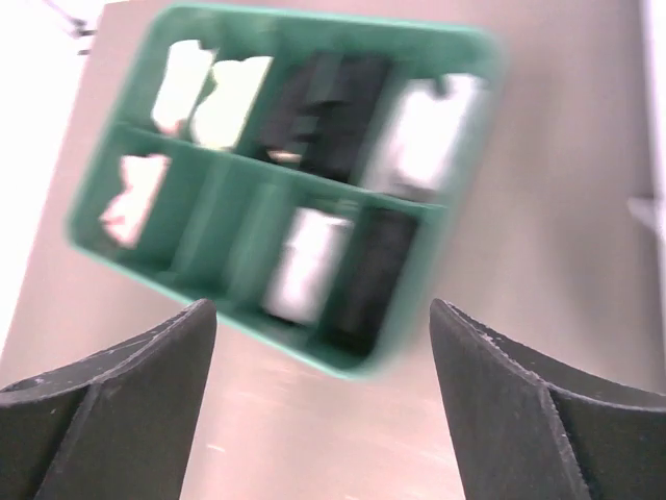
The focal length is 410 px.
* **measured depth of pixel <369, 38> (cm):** 29.0
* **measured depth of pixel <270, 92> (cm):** 34.5
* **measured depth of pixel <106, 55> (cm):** 51.0
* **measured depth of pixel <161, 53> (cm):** 38.6
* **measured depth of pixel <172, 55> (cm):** 39.0
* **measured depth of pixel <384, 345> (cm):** 24.2
